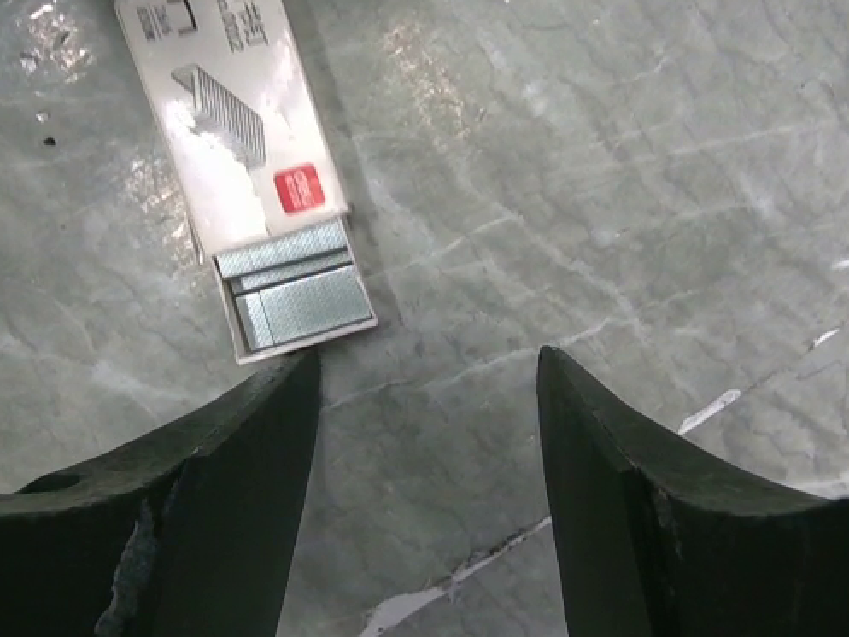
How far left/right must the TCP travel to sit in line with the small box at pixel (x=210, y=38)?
Around 45 mm left.

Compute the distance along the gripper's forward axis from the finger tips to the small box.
46 mm more.

